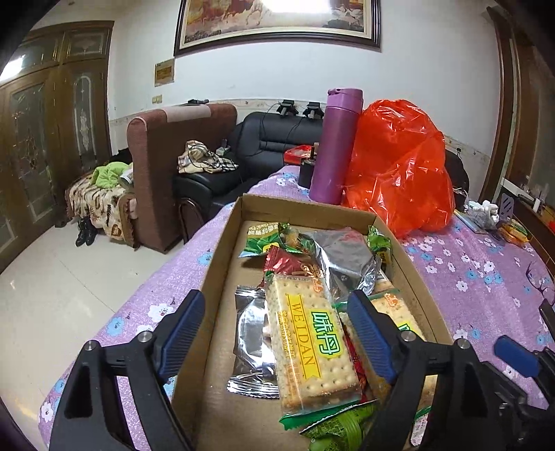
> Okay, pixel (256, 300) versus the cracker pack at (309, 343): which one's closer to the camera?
The cracker pack at (309, 343) sits closer.
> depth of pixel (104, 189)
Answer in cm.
It's roughly 142.7 centimetres from the lens.
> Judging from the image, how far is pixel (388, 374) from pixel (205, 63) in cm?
Just about 244.3 centimetres.
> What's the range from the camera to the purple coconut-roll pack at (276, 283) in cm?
I can't find the purple coconut-roll pack in this picture.
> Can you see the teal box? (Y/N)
N
